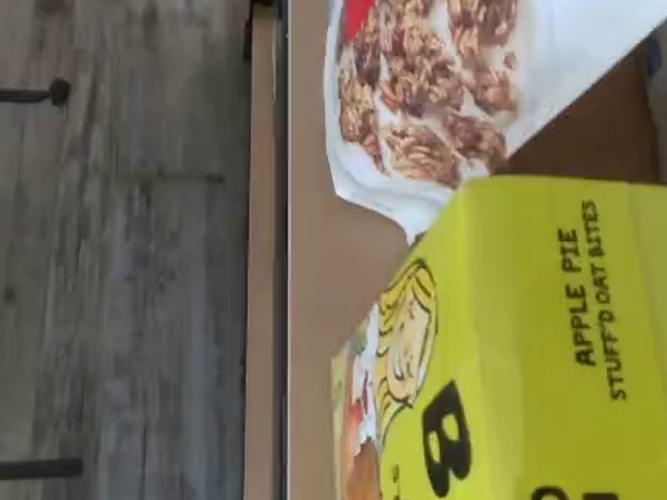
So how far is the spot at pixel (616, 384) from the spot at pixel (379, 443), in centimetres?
approx 8.1 cm
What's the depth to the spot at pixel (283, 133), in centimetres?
I'd estimate 38.6 cm.
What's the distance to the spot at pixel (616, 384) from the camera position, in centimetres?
Roughly 17.7 cm from the viewpoint.
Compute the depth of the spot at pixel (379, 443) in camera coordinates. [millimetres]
About 242 mm.
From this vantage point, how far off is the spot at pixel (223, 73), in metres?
It's roughly 1.203 m from the lens.
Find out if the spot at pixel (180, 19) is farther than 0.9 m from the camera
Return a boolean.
True
